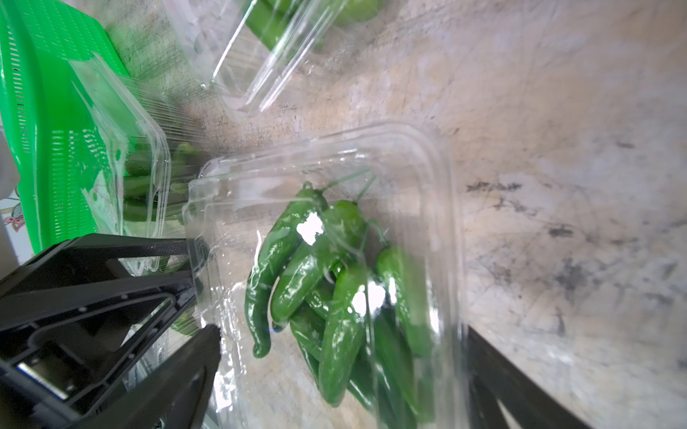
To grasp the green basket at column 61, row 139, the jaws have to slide left.
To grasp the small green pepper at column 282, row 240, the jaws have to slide left.
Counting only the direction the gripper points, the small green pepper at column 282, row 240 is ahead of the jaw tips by 5 centimetres.
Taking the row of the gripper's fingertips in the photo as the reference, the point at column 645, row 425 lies below it.
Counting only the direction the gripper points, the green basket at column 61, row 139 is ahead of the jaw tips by 20 centimetres.
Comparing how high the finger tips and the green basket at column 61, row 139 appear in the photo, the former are lower.
